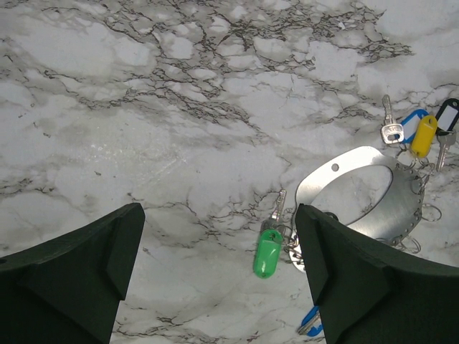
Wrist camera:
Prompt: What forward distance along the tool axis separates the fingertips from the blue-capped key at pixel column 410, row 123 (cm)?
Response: 16.1 centimeters

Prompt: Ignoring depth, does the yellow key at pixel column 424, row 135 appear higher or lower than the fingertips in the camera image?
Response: Higher

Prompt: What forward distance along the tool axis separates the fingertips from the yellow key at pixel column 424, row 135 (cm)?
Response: 14.8 centimeters

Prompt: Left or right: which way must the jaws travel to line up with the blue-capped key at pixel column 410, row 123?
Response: Right

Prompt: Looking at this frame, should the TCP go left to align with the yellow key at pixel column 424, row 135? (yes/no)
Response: No

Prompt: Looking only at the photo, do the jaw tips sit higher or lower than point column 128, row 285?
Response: Higher

